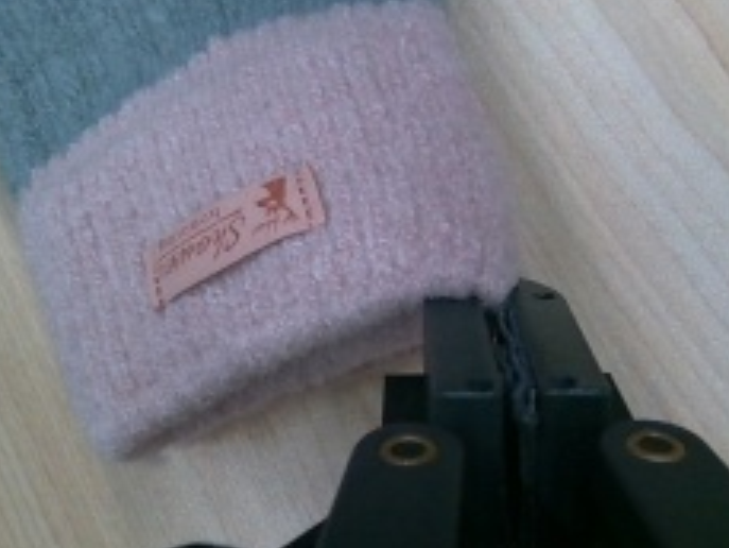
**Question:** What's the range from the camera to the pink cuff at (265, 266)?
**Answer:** The camera is 115 millimeters from the pink cuff at (265, 266).

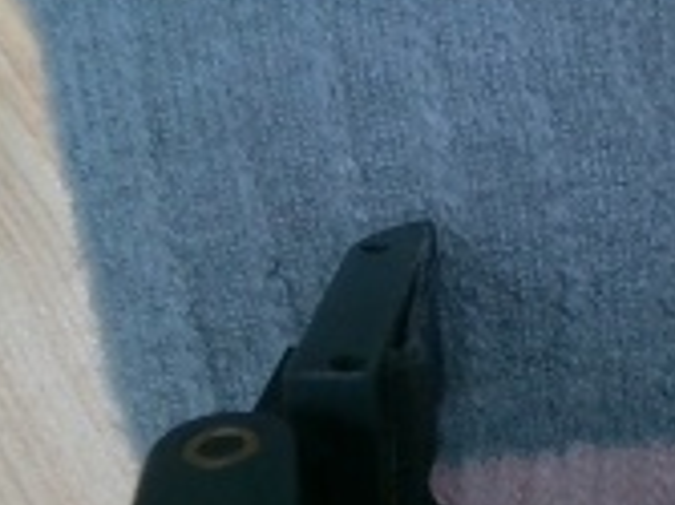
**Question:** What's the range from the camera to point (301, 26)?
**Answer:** The camera is 101 millimeters from point (301, 26).

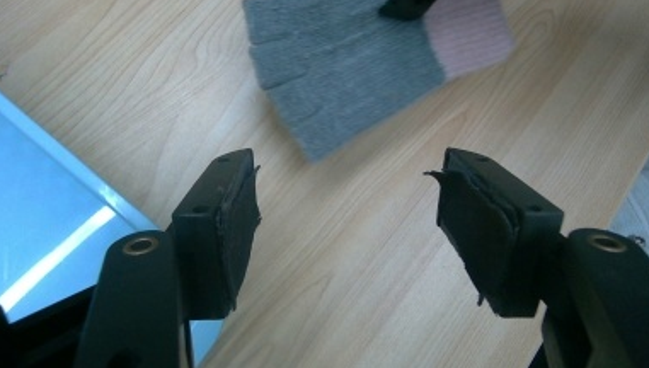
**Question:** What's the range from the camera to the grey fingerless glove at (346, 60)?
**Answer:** The camera is 210 millimeters from the grey fingerless glove at (346, 60).

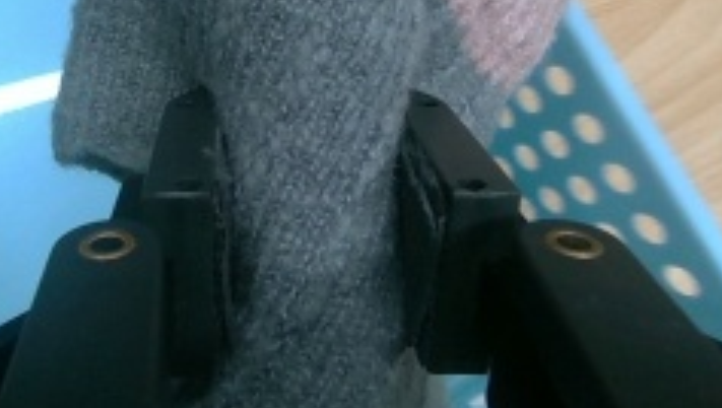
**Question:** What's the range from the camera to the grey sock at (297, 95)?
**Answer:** The camera is 89 millimeters from the grey sock at (297, 95).

